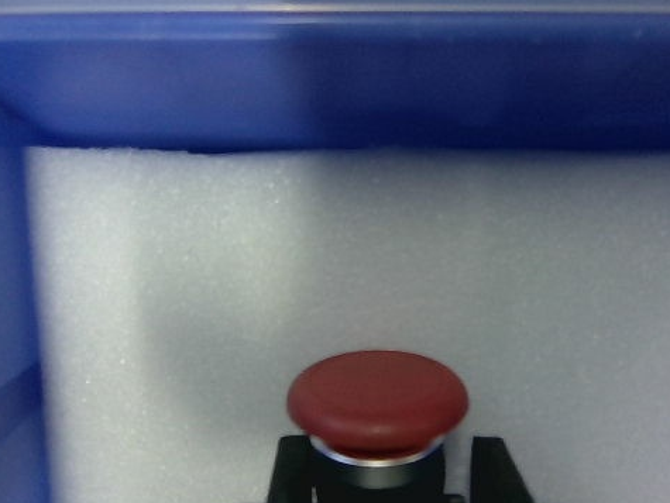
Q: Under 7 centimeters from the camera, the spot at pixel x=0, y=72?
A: no
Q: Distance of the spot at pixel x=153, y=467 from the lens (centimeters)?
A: 19.9
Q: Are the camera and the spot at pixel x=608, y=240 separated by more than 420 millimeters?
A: no
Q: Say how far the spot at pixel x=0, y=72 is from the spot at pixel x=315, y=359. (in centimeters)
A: 11.1
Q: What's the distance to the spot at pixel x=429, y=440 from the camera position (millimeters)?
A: 139
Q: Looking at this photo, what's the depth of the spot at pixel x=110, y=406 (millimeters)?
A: 196
